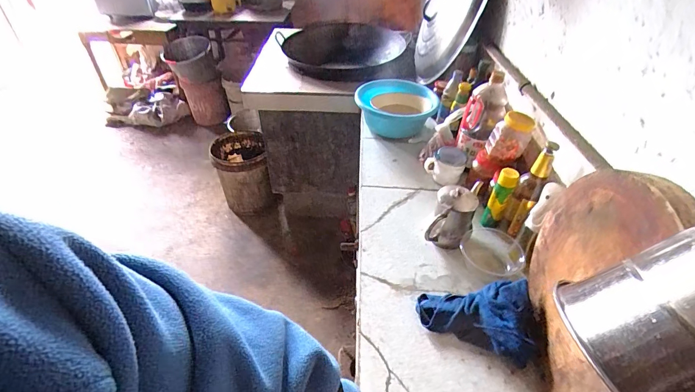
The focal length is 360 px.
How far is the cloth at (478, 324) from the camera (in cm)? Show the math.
Edges: (420, 323), (536, 323)
Actual size ≈ 22.0 cm
Size in the image = 536 - 420 = 116 px
Distance from the camera = focal length · actual size / size in the image = 360 · 22.0 / 116 = 68.3 cm
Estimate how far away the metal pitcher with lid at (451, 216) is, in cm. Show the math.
Edges: (461, 186), (442, 248)
Actual size ≈ 15.1 cm
Size in the image = √((461 - 442)² + (248 - 186)²) = 65 px
Distance from the camera = focal length · actual size / size in the image = 360 · 15.1 / 65 = 83.6 cm
